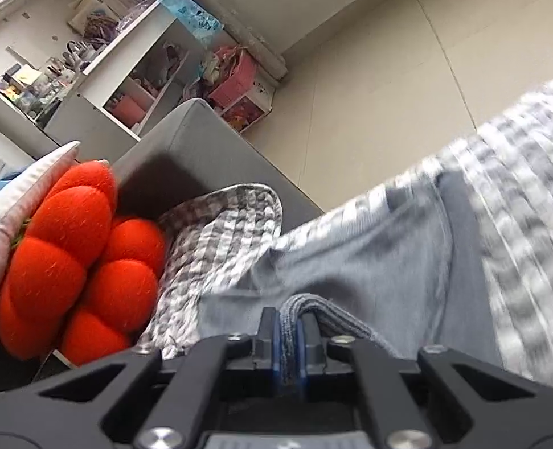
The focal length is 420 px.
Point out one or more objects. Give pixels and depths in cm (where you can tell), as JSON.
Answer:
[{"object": "sweater", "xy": [374, 260], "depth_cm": 33.6}, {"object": "hem", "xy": [328, 314]}]

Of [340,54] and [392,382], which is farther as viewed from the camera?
[340,54]

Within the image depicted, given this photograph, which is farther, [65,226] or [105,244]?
[105,244]

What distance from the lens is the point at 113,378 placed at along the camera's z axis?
0.079 m

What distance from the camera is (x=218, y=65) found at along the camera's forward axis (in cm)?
186.7

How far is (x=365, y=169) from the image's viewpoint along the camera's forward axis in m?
1.200

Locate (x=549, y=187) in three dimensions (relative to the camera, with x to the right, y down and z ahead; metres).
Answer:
(0.205, -0.027, 0.270)

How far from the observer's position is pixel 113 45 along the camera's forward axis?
46.90 inches

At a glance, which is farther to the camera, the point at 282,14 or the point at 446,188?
the point at 282,14

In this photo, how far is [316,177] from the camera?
135.9 cm

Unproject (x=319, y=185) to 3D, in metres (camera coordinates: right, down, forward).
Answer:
(0.134, -0.124, 1.328)

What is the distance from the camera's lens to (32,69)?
1.278m

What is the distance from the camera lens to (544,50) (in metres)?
0.898

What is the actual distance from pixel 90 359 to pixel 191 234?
26.7cm

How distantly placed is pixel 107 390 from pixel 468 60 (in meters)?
1.320

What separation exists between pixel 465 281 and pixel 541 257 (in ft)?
0.192

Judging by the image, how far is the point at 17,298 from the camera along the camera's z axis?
0.547 meters

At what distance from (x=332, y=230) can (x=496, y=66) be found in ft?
3.008
